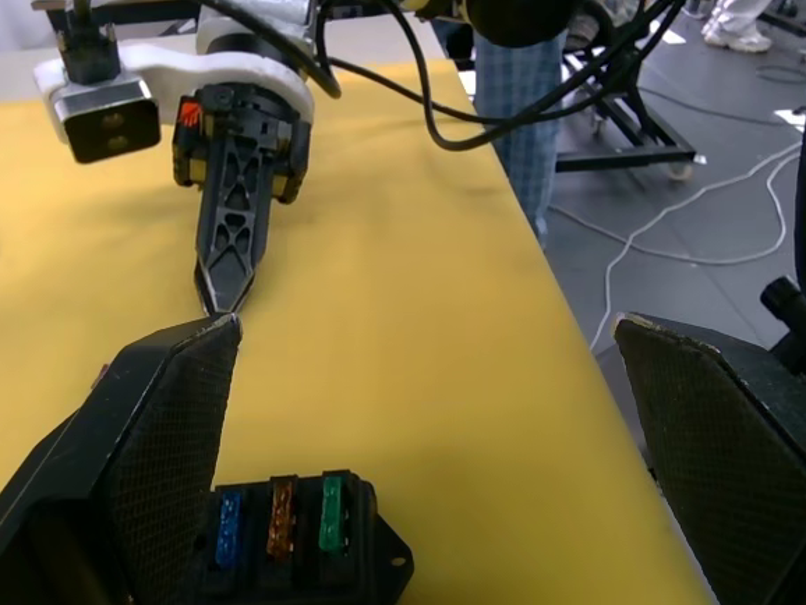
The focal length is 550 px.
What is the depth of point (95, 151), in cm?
25.4
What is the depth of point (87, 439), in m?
0.061
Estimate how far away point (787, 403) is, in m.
0.065
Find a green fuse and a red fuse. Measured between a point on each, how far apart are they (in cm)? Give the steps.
Green fuse: at (331, 541), depth ≈ 14.0 cm
Red fuse: at (279, 547), depth ≈ 14.0 cm
Difference across the image ≈ 1.3 cm
Depth difference = 14.0 - 14.0 = 0.0 cm
Straight-line distance = √(difference across the image² + depth difference²) = √(1.3² + 0.0²) = 1.3 cm
